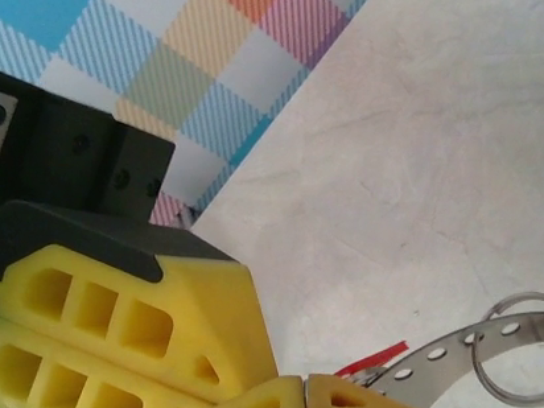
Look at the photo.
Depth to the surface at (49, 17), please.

23.7 in.

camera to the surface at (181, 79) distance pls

26.7 in.

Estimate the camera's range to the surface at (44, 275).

4.6 in.

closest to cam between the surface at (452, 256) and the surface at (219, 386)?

The surface at (219, 386).

